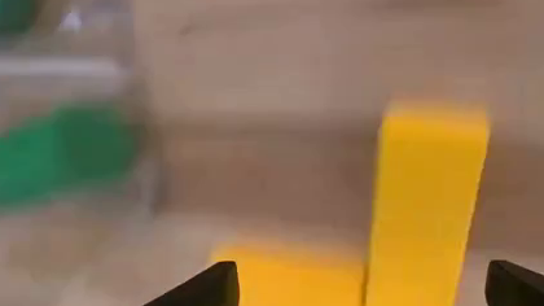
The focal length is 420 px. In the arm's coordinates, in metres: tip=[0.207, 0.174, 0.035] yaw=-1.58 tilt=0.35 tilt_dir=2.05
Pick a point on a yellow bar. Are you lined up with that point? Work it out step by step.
Yellow bar: pixel (425, 231)
Where the gripper would land: (390, 221)
Error right in the picture ~ 0.011 m
Error up in the picture ~ -0.001 m
Picture right, in the arm's axes = (cos(yaw), sin(yaw)) = (cos(-1.58), sin(-1.58)) = (-0.009, -1.000)
Picture up, in the arm's axes = (-sin(yaw), cos(yaw)) = (1.000, -0.009)
Move = error right * picture right + error up * picture up = 0.011 * (-0.009, -1.000) + (-0.001) * (1.000, -0.009) = (-0.001, -0.011) m
New position = tip + move = (0.207, 0.174) + (-0.001, -0.011) = (0.206, 0.163) m
Length of the move = sqrt((-0.001)**2 + (-0.011)**2) = 0.011 m
Lined up (within 0.02 m)? 0.011 < 0.02, so yes
